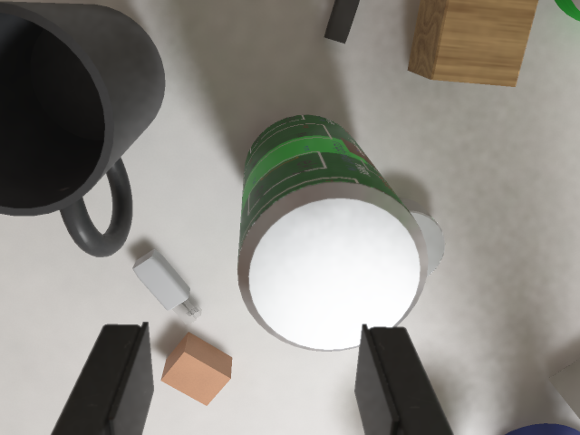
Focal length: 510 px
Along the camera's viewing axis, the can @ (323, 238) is seventeen centimetres out.
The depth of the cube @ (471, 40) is twenty-three centimetres.
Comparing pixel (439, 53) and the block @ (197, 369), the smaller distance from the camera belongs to pixel (439, 53).
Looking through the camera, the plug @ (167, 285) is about twenty-nine centimetres away.
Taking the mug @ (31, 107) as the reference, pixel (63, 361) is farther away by eight centimetres.
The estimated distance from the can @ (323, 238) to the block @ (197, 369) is eighteen centimetres.
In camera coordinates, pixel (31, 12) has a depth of fifteen centimetres.
